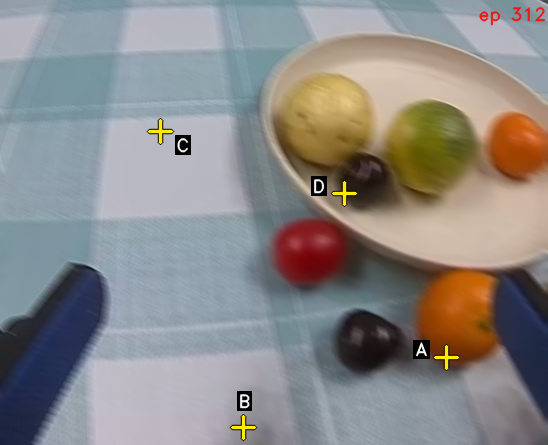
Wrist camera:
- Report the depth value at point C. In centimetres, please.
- 25.8 cm
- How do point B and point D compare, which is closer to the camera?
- point B
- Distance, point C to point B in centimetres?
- 16.9 cm
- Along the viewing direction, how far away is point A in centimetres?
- 17.1 cm
